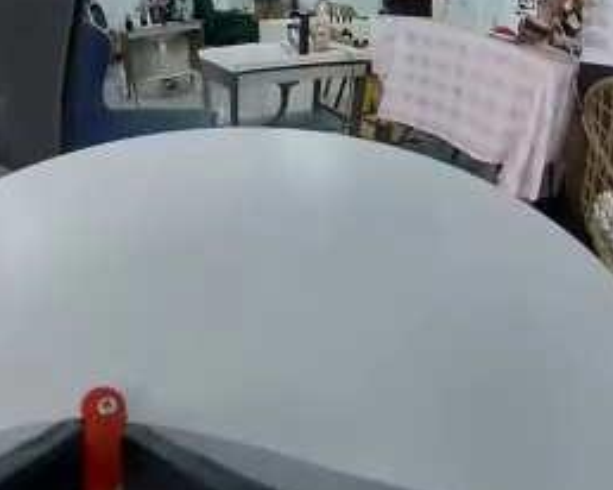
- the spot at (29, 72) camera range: 357 mm
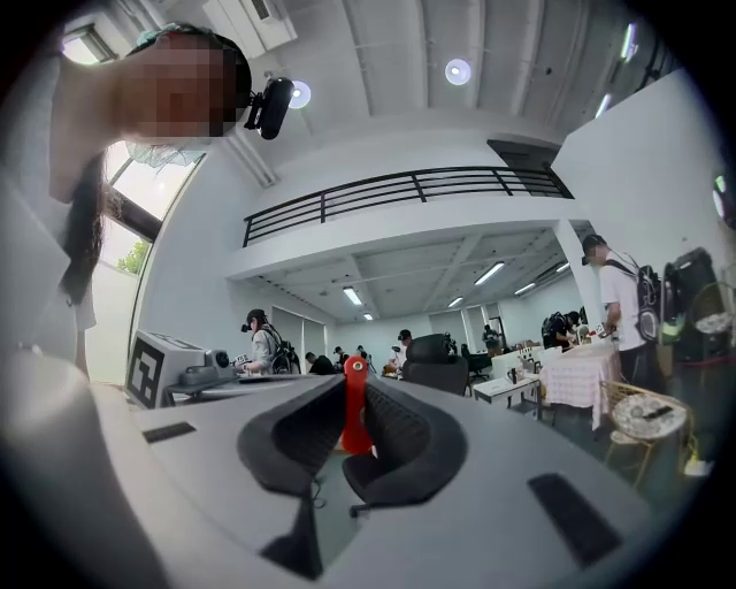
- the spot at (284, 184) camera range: 2884 mm
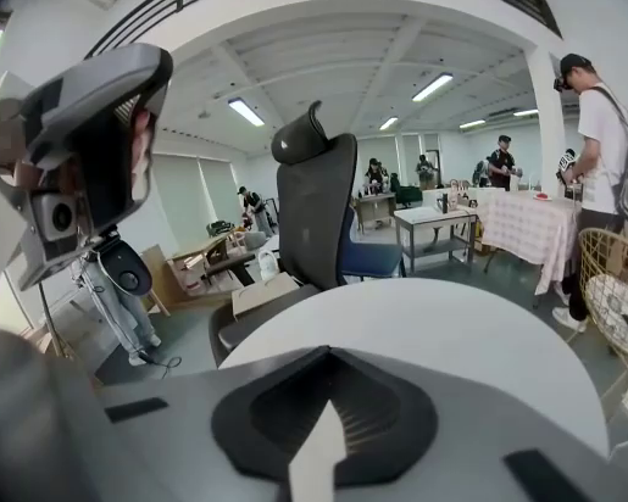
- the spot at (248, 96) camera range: 2366 mm
